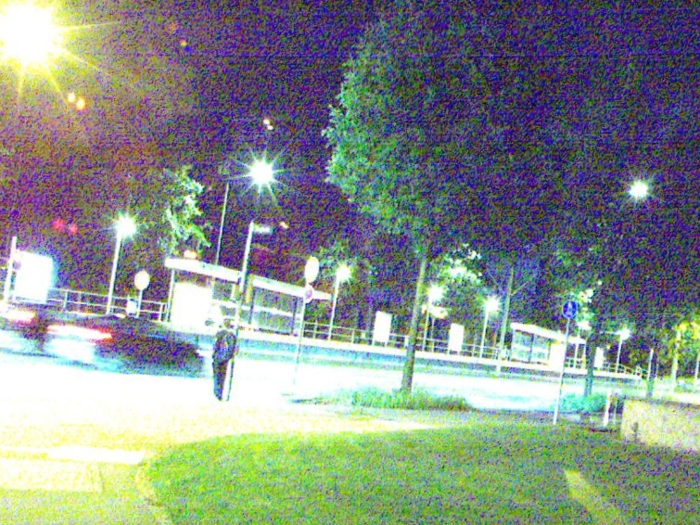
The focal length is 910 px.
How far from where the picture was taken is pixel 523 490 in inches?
260

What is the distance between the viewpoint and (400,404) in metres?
22.8

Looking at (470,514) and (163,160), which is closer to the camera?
(470,514)

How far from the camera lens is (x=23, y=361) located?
23.9 meters

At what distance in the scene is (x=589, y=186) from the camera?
35.9 m

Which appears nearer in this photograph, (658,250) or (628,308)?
(658,250)

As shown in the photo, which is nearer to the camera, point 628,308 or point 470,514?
point 470,514

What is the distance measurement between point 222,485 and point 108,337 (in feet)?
55.9

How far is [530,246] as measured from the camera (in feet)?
84.9

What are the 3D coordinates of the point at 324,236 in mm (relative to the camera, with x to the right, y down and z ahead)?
(-1995, -1900, 73632)

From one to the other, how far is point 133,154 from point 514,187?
37.9m

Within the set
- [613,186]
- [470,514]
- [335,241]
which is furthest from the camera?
[335,241]

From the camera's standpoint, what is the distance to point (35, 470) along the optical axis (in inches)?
320

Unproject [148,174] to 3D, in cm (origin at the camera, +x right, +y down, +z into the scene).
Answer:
(-1219, -502, 5712)

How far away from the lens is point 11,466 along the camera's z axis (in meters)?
8.22

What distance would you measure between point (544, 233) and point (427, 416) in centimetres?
692

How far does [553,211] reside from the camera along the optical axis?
24.8m

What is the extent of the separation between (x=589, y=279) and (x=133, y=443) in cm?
2765

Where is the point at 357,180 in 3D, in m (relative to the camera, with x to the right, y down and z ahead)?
(0.23, -2.19, 25.94)

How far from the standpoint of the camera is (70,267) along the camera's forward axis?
66127 mm

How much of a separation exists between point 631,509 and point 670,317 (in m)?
40.2

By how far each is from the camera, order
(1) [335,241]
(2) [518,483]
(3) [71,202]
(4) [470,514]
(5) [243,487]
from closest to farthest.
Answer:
(4) [470,514] → (2) [518,483] → (5) [243,487] → (3) [71,202] → (1) [335,241]

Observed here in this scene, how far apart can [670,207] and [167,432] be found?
95.6 ft
